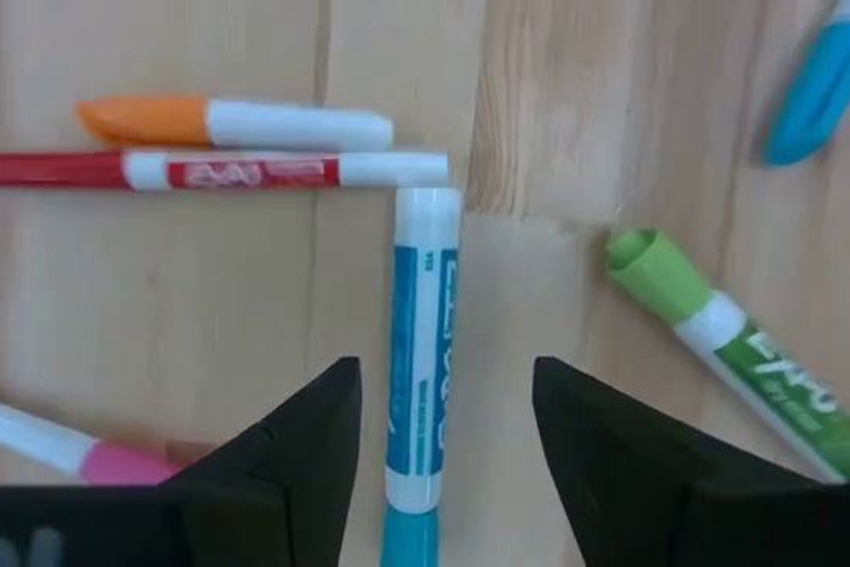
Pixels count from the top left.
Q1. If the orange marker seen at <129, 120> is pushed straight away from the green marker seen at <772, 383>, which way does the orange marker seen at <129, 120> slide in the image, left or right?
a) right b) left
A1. b)

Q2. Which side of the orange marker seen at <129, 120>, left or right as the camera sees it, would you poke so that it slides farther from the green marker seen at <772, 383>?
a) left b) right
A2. b)

